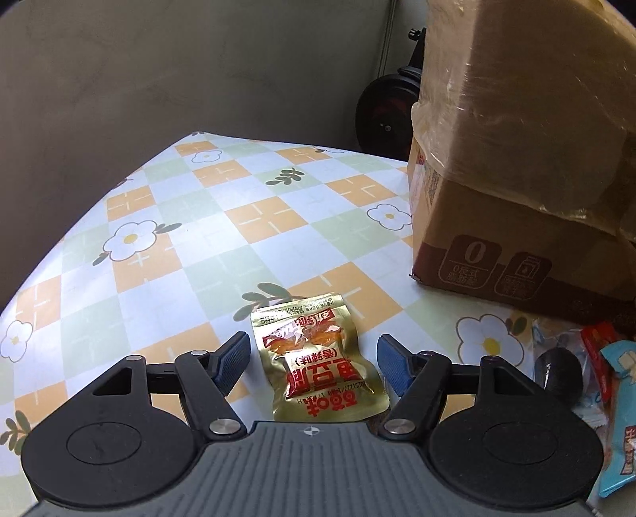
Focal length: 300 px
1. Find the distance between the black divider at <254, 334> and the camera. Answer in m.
No black divider in this image.
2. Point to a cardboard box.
<516, 166>
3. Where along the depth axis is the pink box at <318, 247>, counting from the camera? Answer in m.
Not found.
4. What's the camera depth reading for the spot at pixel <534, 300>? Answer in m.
0.174
